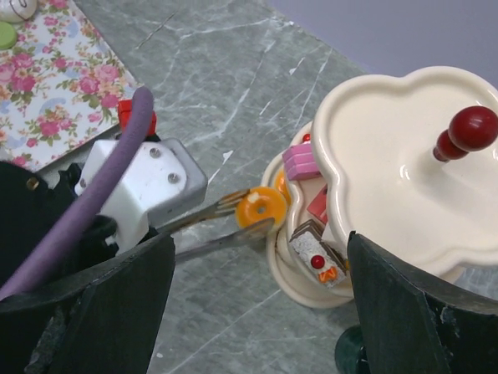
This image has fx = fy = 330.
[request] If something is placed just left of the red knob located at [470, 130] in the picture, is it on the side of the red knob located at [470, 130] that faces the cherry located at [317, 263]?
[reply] Yes
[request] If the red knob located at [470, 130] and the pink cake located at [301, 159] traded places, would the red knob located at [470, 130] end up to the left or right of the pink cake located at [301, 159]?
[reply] Left
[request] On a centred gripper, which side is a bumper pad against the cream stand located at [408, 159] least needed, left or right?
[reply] Left
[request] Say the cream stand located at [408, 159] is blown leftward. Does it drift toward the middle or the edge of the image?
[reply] The middle
